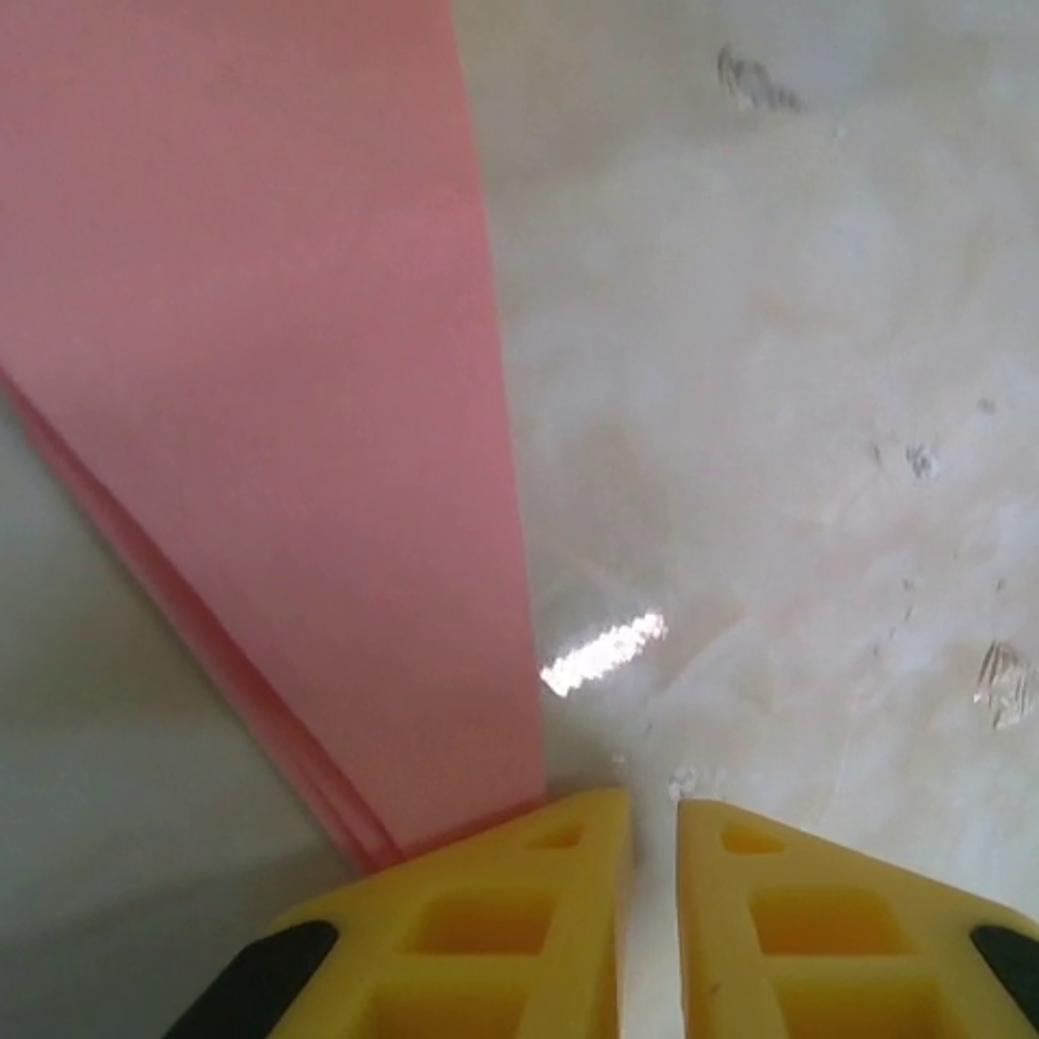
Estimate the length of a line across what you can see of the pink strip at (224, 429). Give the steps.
True size ≈ 3.8 cm
Edge pixels: (41, 450), (504, 397)
Apparent size = √((504 - 41)² + (450 - 397)²) = 466 px
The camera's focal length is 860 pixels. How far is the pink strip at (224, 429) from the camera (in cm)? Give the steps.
Distance from the camera = focal length · true size / apparent size = 860 · 3.8 / 466 = 7.0 cm
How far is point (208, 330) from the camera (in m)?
0.07
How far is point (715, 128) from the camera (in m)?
0.10
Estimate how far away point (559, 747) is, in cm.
9.2
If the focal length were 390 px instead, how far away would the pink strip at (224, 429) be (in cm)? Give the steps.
Distance from the camera = focal length · true size / apparent size = 390 · 3.8 / 466 = 3.2 cm
